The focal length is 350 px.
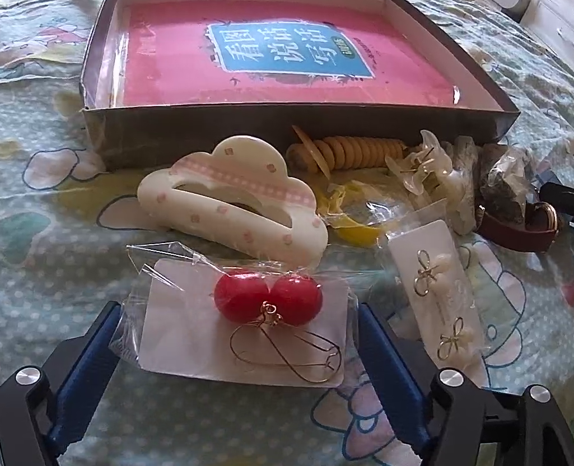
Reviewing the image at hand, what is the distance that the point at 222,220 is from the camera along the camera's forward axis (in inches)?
4.92

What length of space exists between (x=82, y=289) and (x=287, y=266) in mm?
81

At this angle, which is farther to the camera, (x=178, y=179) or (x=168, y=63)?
(x=168, y=63)

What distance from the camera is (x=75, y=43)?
0.690 ft

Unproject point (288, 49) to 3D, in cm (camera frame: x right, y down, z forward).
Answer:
(0.5, -14.3, 24.3)

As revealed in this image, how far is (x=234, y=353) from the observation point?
10.8 centimetres

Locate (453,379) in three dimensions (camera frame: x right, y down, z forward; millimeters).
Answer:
(43, 37, 74)

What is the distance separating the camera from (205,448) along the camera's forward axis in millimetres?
100

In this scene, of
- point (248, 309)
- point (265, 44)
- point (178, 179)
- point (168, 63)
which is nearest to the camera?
point (248, 309)

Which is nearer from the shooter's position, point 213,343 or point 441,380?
point 441,380

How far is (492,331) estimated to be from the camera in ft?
0.487

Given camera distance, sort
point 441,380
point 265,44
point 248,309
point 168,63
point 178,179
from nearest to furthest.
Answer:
point 441,380 → point 248,309 → point 178,179 → point 168,63 → point 265,44

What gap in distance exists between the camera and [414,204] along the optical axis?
16.8 cm

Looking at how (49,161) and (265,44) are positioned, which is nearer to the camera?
(49,161)

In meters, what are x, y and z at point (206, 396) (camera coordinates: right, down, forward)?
(-0.027, 0.058, 0.110)

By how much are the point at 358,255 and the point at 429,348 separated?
5.5 centimetres

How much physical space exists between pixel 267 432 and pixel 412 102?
24.4cm

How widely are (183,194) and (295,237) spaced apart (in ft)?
0.149

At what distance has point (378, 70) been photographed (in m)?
0.261

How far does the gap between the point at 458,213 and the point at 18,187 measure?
0.760 ft

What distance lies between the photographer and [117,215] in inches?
5.47

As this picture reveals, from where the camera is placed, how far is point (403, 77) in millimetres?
265

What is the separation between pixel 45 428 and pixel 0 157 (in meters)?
0.160
